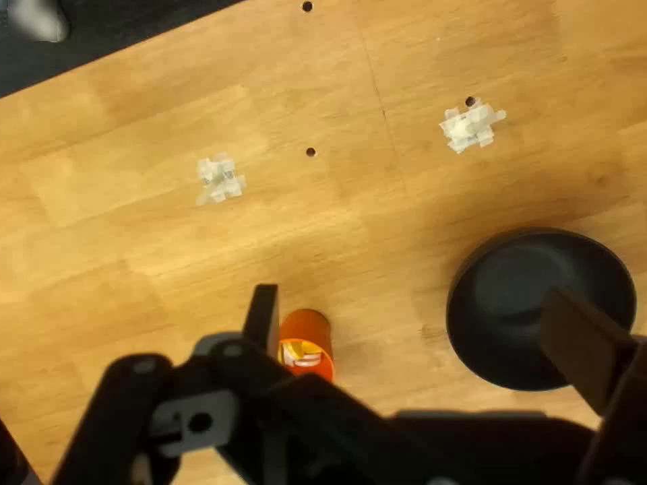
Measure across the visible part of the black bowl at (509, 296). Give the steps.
Real size ~ 17.2 cm
Edges: (466, 366), (602, 245)
Apparent size = sqrt((602 - 466)**2 + (366 - 245)**2) = 182 px
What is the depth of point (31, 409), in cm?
66.7
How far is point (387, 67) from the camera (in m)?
0.465
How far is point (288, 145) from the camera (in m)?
0.503
